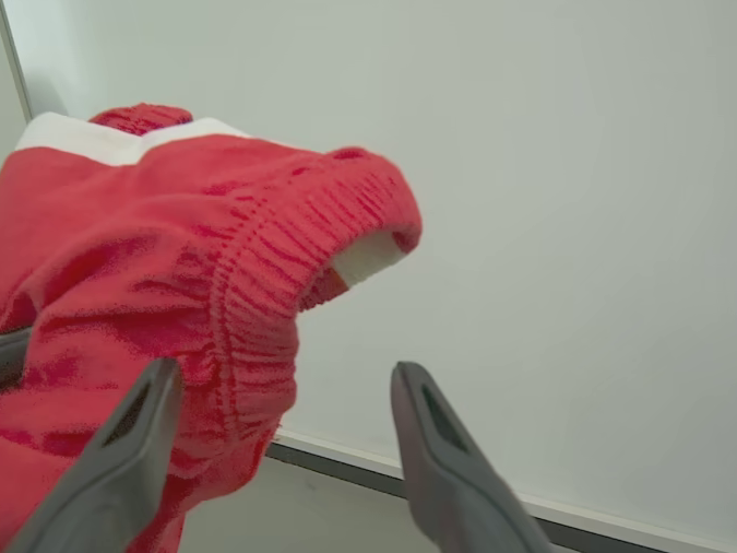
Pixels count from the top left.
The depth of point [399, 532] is 77 cm.
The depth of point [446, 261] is 68 cm.
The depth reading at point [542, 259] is 63 cm.
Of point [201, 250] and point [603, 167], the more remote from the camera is point [603, 167].
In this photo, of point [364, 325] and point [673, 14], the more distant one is point [364, 325].
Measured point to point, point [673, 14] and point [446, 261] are 31 cm apart.
